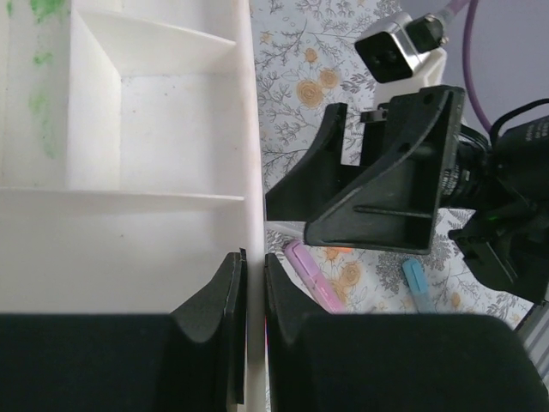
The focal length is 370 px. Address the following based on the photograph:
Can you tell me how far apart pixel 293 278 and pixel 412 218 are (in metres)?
0.227

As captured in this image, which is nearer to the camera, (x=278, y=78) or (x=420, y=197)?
(x=420, y=197)

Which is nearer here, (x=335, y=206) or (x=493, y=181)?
(x=335, y=206)

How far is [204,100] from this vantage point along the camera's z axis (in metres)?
0.204

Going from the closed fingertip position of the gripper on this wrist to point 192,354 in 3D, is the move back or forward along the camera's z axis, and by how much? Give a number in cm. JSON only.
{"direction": "back", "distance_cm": 10.8}

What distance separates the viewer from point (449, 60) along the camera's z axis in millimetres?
622

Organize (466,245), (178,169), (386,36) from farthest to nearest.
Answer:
(466,245), (386,36), (178,169)

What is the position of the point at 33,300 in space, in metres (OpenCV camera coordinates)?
(-0.115, 0.045, 0.170)

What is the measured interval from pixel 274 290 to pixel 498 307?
24.05 inches

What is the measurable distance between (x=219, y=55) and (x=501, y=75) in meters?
0.588

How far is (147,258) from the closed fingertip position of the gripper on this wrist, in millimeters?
60

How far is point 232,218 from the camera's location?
182mm

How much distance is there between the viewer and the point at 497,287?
31.5cm

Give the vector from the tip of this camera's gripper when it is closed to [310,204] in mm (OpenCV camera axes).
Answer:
(37, -21, 156)

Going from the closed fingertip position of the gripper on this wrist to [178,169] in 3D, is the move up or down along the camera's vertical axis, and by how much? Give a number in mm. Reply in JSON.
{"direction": "up", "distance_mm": 40}

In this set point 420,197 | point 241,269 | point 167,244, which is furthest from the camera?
point 420,197

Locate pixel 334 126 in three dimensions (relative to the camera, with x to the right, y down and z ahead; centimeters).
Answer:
(4.9, -6.5, 30.5)

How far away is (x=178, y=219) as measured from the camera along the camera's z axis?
18.0 centimetres

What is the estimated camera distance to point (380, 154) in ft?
0.966

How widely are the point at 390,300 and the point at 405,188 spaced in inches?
12.09

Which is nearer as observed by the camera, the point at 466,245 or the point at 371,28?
the point at 371,28

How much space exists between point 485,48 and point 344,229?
0.556 m

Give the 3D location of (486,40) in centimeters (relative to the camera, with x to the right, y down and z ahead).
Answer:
(33.6, -26.2, 59.6)

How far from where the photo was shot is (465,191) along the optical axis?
0.931ft

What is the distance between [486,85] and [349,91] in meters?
0.278

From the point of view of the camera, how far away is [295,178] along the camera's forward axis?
11.60 inches

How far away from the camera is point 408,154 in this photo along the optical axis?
21.7cm
